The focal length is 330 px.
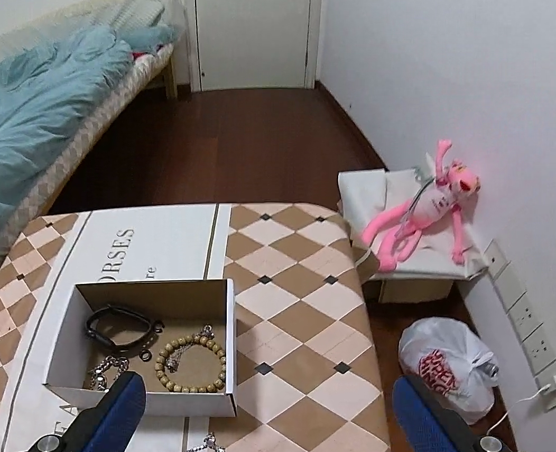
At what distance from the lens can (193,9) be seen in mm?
1883

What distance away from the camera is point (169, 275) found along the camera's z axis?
40.6 cm

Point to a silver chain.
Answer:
[107,370]

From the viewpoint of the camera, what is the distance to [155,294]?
321 mm

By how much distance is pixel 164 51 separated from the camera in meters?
1.656

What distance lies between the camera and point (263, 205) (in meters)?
0.519

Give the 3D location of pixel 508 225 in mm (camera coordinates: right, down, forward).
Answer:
(564, -29, 660)

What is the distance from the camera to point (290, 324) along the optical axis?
1.179 feet

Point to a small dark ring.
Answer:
[145, 356]

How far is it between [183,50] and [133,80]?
3.504 ft

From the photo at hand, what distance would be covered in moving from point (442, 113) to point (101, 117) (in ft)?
3.576

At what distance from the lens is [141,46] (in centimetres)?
152.4

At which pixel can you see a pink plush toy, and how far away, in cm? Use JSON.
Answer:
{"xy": [424, 217], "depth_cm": 84.9}

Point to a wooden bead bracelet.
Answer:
(192, 362)

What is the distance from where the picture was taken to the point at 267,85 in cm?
239.0

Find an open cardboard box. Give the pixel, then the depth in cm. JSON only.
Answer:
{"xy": [231, 333], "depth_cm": 26.9}

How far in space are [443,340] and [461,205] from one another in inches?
14.72

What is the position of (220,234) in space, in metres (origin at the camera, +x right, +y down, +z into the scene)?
(-0.082, 0.012, 0.467)

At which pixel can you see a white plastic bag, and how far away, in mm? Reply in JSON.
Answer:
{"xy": [448, 370], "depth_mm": 570}

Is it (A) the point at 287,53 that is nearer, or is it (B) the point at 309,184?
(B) the point at 309,184

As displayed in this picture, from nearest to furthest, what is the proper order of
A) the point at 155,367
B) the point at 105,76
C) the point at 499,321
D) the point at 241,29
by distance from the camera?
the point at 155,367 → the point at 499,321 → the point at 105,76 → the point at 241,29

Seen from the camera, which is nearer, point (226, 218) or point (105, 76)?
point (226, 218)

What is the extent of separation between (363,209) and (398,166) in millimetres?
460
